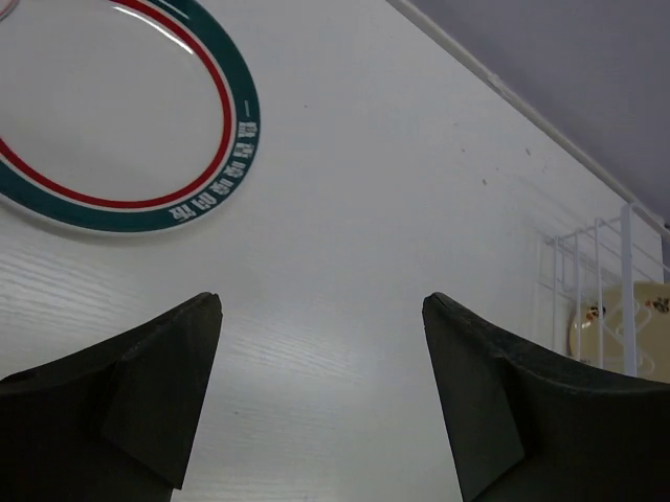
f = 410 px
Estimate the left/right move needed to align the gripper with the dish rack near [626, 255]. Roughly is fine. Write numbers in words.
Right three hundred thirteen millimetres.
